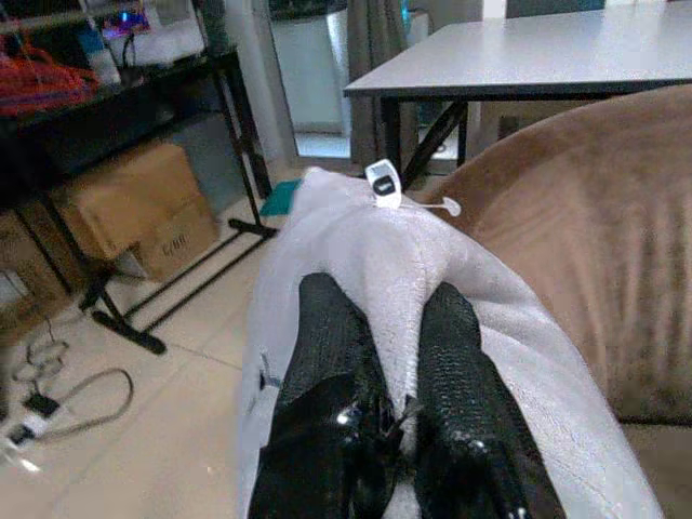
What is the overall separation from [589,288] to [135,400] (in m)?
1.16

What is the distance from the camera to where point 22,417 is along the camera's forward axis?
1.21 m

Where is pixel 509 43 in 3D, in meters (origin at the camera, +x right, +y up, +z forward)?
(0.330, 0.432, 0.896)

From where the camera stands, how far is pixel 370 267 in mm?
72

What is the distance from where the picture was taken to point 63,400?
1.23 m

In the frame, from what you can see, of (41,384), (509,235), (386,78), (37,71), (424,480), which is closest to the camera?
(424,480)

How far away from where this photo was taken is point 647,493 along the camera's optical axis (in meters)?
0.10

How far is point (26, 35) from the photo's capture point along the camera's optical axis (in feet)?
3.60

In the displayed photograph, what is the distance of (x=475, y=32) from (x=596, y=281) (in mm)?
796

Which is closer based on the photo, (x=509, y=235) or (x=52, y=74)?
(x=509, y=235)

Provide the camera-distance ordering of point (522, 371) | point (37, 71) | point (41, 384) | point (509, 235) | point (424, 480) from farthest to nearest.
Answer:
point (41, 384) > point (37, 71) > point (509, 235) > point (522, 371) > point (424, 480)

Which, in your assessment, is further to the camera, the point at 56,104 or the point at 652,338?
the point at 56,104

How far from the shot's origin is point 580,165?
1.621ft

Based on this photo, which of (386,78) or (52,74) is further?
(52,74)

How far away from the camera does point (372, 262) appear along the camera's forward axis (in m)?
0.07

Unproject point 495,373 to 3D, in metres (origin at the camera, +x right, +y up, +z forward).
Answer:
(0.021, -0.017, 0.063)

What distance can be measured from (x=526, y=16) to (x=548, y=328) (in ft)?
4.26

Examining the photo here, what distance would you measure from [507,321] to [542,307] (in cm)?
2.2

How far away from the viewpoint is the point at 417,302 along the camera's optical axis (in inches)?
2.63

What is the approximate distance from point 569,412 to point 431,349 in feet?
0.20

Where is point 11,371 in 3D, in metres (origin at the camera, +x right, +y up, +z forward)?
(-1.048, -0.362, 1.355)

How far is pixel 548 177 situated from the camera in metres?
0.49
